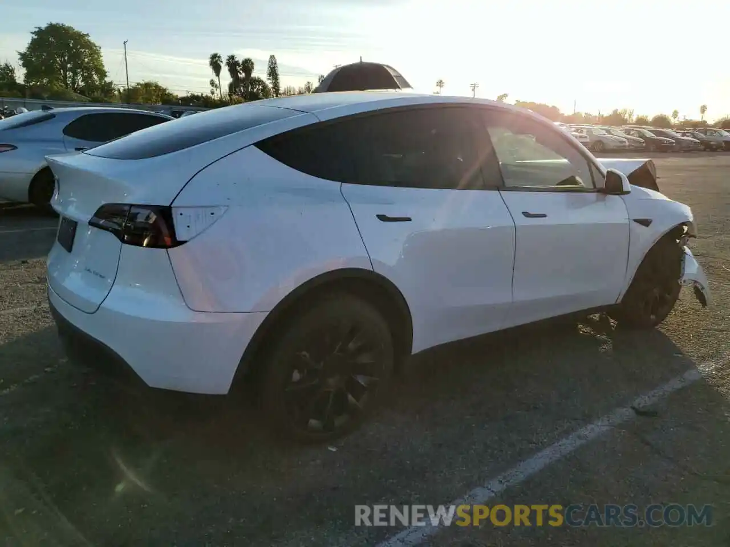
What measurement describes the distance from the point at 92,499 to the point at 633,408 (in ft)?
9.40

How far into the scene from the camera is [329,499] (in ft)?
8.78

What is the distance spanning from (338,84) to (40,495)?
20.8 ft

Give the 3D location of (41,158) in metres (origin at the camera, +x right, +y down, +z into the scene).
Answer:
(-4.30, -1.54, 8.25)

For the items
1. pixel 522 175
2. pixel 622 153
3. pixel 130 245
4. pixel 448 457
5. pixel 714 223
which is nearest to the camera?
pixel 130 245

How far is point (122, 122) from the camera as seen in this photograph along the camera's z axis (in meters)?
8.90

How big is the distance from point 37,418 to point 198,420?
2.72 ft

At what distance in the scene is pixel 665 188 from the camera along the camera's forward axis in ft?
53.2

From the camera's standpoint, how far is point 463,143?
354cm

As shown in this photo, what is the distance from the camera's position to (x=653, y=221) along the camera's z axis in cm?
448

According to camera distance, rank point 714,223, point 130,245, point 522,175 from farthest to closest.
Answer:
point 714,223 → point 522,175 → point 130,245

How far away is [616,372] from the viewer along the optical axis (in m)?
4.09

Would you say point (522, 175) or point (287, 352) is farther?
point (522, 175)

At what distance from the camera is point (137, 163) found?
2723mm

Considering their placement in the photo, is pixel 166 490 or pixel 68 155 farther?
pixel 68 155

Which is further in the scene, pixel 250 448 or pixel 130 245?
pixel 250 448

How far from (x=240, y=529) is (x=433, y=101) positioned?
239 cm

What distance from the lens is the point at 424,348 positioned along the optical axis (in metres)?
3.37

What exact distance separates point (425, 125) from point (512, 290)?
1090 mm

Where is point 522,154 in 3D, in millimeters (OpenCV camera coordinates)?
(989, -749, 3889)

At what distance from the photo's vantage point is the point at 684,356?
172 inches

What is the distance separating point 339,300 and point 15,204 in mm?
8858

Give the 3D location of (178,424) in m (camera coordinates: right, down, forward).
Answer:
(-0.97, 0.79, 3.23)
